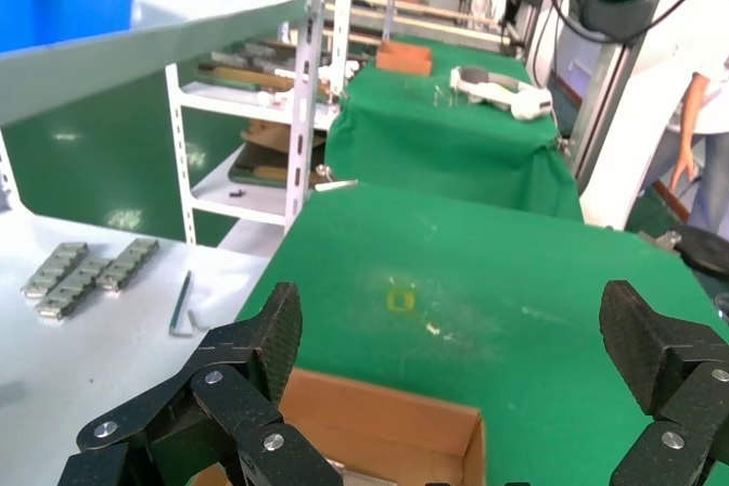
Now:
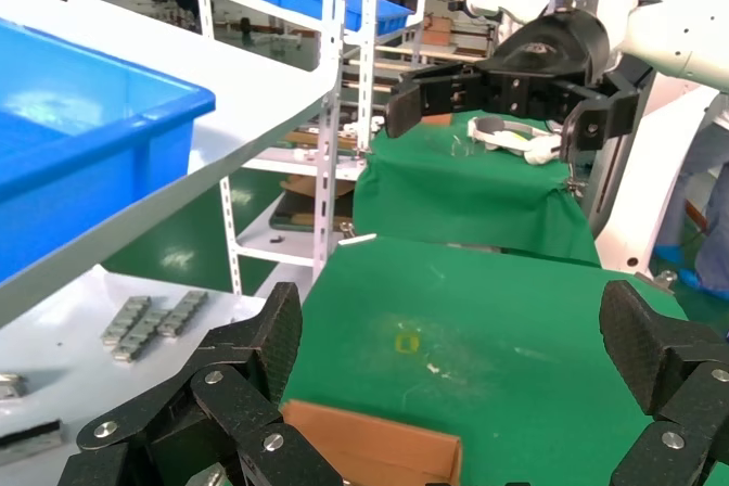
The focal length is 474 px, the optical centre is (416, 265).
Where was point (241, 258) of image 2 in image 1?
[196, 212]
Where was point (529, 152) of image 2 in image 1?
[516, 106]
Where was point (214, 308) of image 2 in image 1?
[166, 259]
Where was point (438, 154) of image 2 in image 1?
[420, 104]
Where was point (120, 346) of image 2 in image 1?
[48, 300]
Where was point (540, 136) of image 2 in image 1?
[527, 90]
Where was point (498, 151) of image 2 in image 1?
[482, 104]
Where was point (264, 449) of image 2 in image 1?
on the gripper
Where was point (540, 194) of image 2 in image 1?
[527, 152]
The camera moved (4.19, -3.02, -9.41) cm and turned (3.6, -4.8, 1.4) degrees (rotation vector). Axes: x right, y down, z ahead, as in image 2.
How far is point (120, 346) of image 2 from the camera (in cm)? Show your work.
In image 1: (48, 300)
Lens distortion: small
Without the rotation = (48, 300) rotated by (-3.6, 4.8, -1.4) degrees = (107, 335)
Parallax in x = 107 - 120 = -13 px
Pixels from centre = 107 - 416 = -309 px
Depth = (focal length * move right - pixels from centre * move ahead) / parallax = (474 * 4.19 - (-309) * (-9.41)) / (-13) = (1986.06 - 2907.69) / (-13) = -921.63 / (-13) = 70.9 cm
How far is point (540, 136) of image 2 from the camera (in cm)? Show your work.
In image 1: (527, 90)
Lens distortion: small
Without the rotation = (527, 90) rotated by (-3.6, 4.8, -1.4) degrees = (563, 116)
Parallax in x = 563 - 540 = 23 px
Pixels from centre = 563 - 416 = 147 px
Depth = (focal length * move right - pixels from centre * move ahead) / parallax = (474 * 4.19 - 147 * (-9.41)) / 23 = (1986.06 - (-1383.27)) / 23 = 3369.33 / 23 = 146.5 cm
